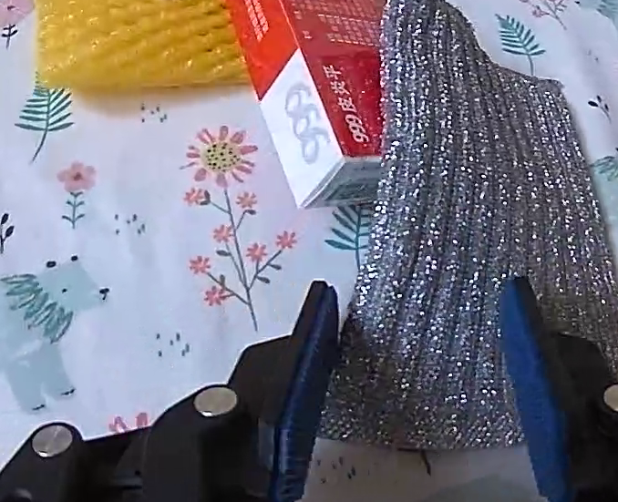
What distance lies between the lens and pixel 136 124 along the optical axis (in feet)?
0.526

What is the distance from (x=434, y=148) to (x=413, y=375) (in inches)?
2.28

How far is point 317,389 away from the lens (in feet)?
0.317

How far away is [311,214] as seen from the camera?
0.154 metres

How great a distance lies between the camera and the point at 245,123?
16.5 centimetres

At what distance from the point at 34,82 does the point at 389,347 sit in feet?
0.447

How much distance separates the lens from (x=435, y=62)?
0.486ft

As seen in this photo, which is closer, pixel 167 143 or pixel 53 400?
pixel 53 400

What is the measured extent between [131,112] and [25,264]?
5.6cm

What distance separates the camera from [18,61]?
16.6 cm

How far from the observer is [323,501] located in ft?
0.398

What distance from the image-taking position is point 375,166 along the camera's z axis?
137 millimetres

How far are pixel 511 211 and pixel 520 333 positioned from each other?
0.185ft

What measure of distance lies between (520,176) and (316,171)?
61 mm

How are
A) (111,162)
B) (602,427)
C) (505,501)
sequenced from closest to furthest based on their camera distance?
(602,427), (505,501), (111,162)

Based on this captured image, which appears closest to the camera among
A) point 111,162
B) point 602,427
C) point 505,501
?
point 602,427

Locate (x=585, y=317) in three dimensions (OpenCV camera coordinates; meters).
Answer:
(0.074, 0.020, 0.140)

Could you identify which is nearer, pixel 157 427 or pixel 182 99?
pixel 157 427

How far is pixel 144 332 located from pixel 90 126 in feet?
0.214

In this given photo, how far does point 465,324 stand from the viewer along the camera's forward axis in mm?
132

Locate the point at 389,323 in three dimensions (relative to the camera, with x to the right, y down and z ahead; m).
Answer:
(0.018, 0.017, 0.130)

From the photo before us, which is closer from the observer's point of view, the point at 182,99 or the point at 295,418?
the point at 295,418

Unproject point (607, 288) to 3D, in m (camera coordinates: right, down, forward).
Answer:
(0.086, 0.013, 0.148)
